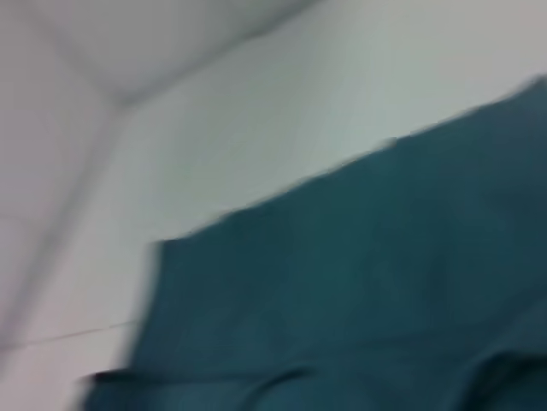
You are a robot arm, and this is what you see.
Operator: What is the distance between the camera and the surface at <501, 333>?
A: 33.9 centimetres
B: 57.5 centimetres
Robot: A
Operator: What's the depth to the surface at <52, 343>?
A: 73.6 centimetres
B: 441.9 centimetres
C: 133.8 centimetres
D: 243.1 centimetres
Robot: A
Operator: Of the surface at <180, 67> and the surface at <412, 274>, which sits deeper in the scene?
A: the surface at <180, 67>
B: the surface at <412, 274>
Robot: A
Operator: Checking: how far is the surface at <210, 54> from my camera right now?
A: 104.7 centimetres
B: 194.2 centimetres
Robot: A
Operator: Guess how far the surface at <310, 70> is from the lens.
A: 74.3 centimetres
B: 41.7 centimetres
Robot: A
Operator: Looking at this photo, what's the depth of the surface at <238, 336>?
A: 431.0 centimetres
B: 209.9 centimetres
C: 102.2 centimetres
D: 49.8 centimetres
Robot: D
